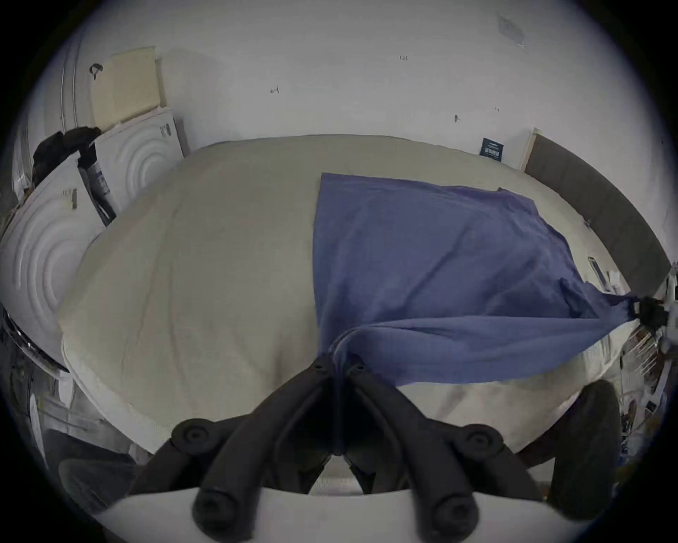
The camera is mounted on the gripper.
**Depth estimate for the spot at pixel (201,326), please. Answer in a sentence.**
The z-distance from the camera to the spot at pixel (201,326) is 18.5 cm.

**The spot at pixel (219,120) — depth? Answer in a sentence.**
The depth of the spot at pixel (219,120) is 79.1 cm.

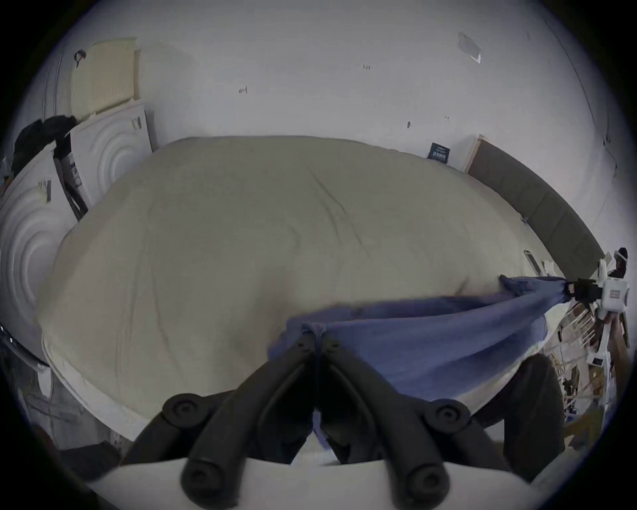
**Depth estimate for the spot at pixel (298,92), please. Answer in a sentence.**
The z-distance from the camera to the spot at pixel (298,92) is 75.2 cm.

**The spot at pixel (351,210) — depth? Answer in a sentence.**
The depth of the spot at pixel (351,210) is 38.7 cm.

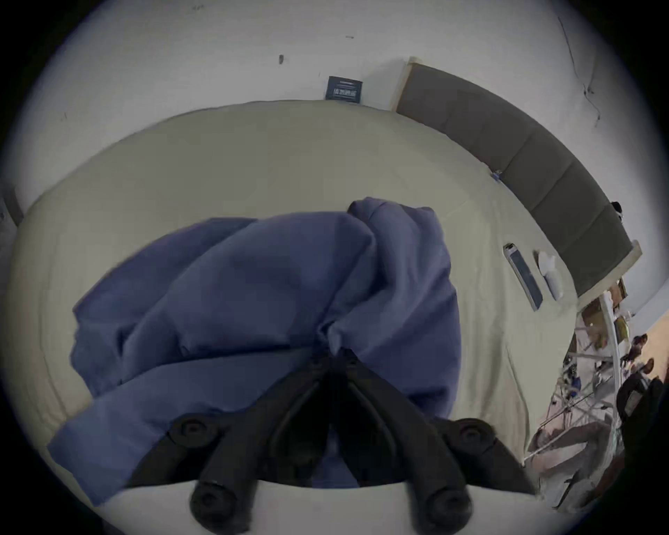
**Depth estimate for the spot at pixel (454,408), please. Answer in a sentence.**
The z-distance from the camera to the spot at pixel (454,408) is 13.0 cm.

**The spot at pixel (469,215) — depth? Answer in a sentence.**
The depth of the spot at pixel (469,215) is 30.7 cm.

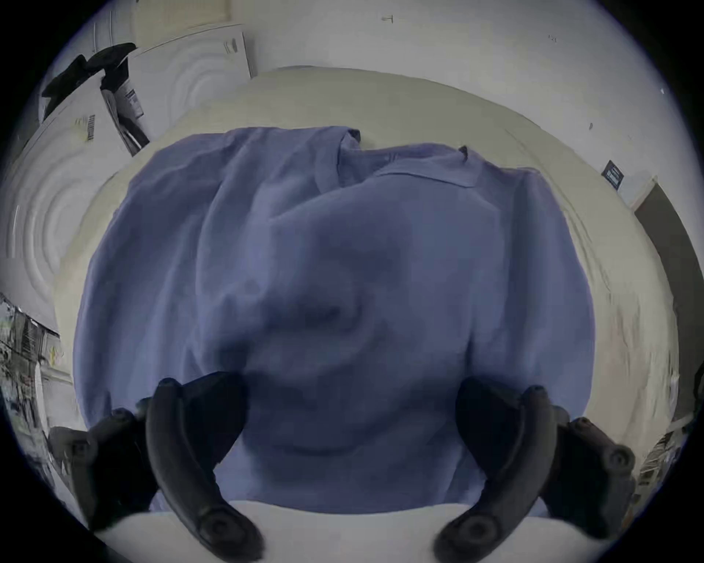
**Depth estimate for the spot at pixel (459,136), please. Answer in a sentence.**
The z-distance from the camera to the spot at pixel (459,136) is 19.5 cm.

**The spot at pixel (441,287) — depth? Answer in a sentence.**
The depth of the spot at pixel (441,287) is 9.8 cm.

